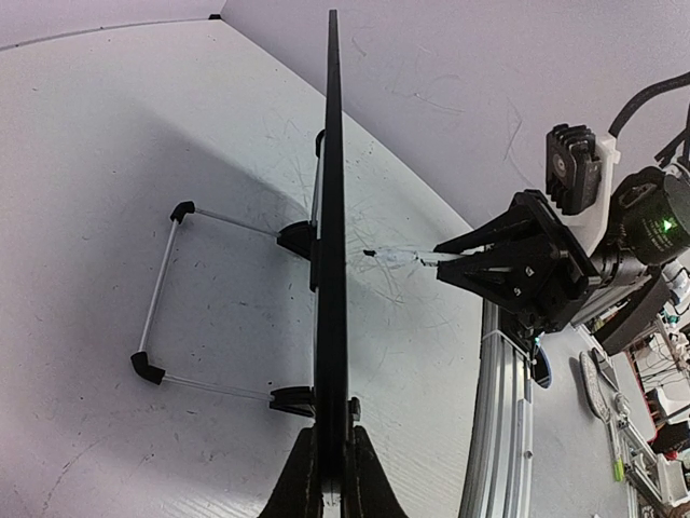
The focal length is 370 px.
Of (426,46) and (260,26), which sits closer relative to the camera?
(426,46)

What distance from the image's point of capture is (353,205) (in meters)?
0.477

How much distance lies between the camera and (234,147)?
40.6 centimetres

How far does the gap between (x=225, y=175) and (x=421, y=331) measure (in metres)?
0.276

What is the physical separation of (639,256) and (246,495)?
1.093 feet

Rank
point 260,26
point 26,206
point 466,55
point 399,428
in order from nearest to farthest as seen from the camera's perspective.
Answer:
point 26,206, point 399,428, point 466,55, point 260,26

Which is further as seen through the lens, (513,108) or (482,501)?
(513,108)

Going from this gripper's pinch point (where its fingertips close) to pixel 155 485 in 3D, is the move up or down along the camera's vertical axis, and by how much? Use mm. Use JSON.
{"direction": "down", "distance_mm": 88}

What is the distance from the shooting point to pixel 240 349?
10.50 inches

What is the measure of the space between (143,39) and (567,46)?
27.39 inches

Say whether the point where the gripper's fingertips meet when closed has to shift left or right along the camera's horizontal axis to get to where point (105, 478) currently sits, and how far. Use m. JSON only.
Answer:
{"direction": "left", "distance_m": 0.135}

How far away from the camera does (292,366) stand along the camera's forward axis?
0.933ft

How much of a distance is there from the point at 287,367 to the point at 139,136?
0.887 feet

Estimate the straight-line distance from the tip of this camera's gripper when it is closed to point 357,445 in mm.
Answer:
17

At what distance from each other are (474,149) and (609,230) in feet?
1.464

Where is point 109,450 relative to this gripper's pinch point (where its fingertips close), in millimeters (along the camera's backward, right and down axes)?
(-75, -135, 66)

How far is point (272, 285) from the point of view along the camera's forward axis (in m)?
0.321

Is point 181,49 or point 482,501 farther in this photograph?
point 181,49

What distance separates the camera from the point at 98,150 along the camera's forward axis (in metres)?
0.287

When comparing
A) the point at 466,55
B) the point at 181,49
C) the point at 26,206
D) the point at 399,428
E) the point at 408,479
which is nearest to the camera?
the point at 26,206

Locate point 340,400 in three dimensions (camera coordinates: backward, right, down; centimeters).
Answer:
(-7.8, 0.1, 3.3)

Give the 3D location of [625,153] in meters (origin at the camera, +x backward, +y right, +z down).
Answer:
(-0.529, 0.550, -0.186)

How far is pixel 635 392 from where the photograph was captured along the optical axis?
96.9cm

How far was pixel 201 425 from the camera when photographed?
213 millimetres

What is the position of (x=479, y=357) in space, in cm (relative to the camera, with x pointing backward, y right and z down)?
(-44.1, 18.7, 13.7)

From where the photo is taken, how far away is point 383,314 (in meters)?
0.384

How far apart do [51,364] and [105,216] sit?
129mm
